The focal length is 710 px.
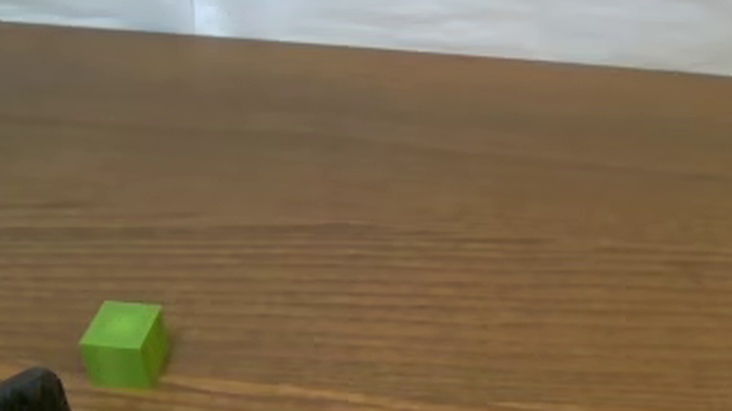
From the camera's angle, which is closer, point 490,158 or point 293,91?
point 490,158

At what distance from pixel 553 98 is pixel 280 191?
0.244 meters

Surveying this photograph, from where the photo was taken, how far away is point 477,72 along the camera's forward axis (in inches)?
23.54

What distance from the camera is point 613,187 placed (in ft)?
1.495

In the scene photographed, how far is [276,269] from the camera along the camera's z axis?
0.386 metres

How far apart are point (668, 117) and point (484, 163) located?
0.172 metres

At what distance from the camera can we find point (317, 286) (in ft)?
1.228

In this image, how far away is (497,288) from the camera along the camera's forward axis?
0.373 metres

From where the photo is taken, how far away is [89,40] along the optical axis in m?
0.634

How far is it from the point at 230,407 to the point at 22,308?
5.04 inches

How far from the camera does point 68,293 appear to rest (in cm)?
37.0

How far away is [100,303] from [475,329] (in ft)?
0.614

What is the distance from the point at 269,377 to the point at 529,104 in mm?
325

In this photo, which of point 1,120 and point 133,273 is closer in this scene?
point 133,273

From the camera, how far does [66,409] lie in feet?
0.336

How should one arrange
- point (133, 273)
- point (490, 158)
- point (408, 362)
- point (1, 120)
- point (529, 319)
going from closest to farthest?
point (408, 362)
point (529, 319)
point (133, 273)
point (490, 158)
point (1, 120)

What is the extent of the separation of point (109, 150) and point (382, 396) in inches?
10.86

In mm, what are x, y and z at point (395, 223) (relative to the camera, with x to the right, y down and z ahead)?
(18, 11, 420)

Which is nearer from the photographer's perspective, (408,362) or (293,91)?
(408,362)

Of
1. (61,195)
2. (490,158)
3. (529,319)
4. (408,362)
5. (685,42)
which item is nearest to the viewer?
(408,362)

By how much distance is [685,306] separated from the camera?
0.363 meters

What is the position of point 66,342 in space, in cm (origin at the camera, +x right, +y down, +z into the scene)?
(-13.9, 6.4, 34.2)

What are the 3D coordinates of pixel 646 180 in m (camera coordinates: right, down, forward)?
(0.189, -0.017, 0.464)
